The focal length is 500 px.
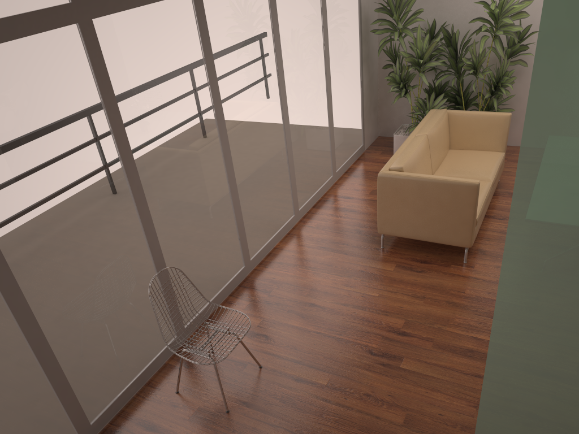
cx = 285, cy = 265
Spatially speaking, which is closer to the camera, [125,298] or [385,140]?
[125,298]

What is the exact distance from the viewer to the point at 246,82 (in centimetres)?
415

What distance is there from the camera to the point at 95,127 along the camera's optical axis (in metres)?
2.91

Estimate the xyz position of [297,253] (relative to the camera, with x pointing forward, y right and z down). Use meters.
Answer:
(4.97, 0.12, -0.12)

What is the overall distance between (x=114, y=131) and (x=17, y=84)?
25.3 inches

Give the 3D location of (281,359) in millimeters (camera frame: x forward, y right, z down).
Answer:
(3779, -31, 714)

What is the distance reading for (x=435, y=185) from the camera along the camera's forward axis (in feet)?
13.9

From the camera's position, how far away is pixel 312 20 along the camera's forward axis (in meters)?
4.93

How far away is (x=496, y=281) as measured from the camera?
168 inches

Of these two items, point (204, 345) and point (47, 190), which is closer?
point (47, 190)

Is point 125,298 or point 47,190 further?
point 125,298

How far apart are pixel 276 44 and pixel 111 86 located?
1.98m

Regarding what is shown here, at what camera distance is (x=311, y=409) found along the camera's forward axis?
336cm

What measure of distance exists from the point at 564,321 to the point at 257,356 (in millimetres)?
2280

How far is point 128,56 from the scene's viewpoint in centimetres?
302

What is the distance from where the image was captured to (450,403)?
3278 millimetres

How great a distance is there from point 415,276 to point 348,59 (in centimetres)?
292

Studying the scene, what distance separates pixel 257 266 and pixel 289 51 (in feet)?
6.70

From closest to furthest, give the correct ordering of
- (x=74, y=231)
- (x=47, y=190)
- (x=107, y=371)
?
(x=47, y=190) < (x=74, y=231) < (x=107, y=371)

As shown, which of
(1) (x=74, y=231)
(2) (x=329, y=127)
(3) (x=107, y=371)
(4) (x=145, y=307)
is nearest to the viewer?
(1) (x=74, y=231)

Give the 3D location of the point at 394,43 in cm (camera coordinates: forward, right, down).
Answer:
(651, 143, -290)

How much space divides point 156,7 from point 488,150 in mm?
3883

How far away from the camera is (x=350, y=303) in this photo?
423cm
